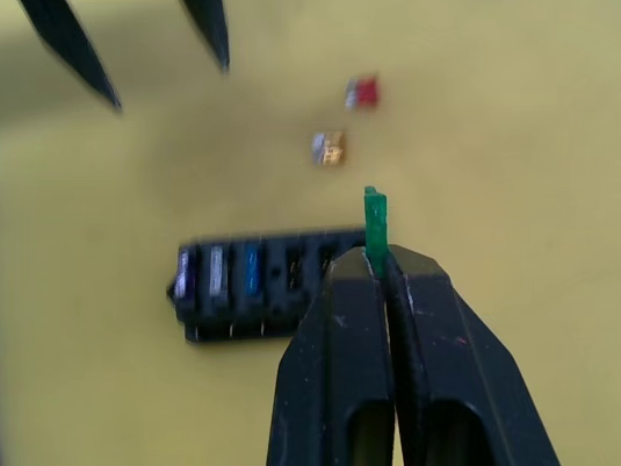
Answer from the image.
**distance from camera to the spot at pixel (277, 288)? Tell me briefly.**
Approximately 197 millimeters.

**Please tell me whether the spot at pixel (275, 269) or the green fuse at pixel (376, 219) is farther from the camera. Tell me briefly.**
That's the spot at pixel (275, 269).

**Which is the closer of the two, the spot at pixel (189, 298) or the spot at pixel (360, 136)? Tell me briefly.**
The closer one is the spot at pixel (189, 298).

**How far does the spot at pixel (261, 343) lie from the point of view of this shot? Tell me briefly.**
Somewhere near 221 millimeters.

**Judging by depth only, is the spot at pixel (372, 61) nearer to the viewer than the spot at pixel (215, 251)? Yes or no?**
No.

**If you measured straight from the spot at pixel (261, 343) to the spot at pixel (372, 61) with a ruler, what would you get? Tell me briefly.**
Close to 171 millimeters.

